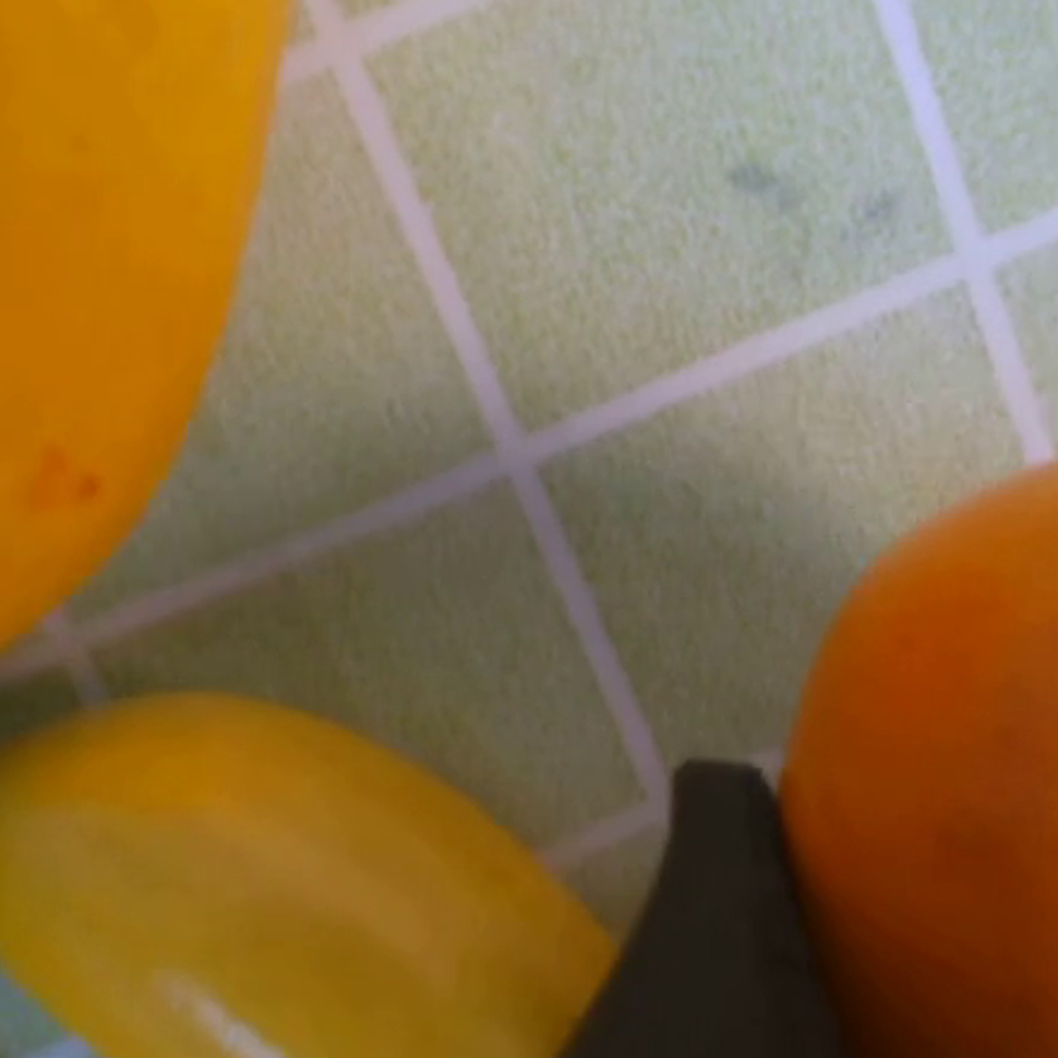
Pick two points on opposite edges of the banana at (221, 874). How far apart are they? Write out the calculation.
Real size: about 3.3 cm
Edges: (105, 1055), (321, 721)
Size in the image = sqrt((321 - 105)^2 + (1055 - 721)^2) = 398 px
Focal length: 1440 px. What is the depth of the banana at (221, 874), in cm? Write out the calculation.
Distance = focal length * real size / size in the image = 1440 * 3.3 / 398 = 11.9 cm
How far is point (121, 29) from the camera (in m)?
0.093
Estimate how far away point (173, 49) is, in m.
0.097
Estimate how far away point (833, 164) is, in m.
0.143
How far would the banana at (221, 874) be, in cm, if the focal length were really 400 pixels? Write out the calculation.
Distance = focal length * real size / size in the image = 400 * 3.3 / 398 = 3.3 cm
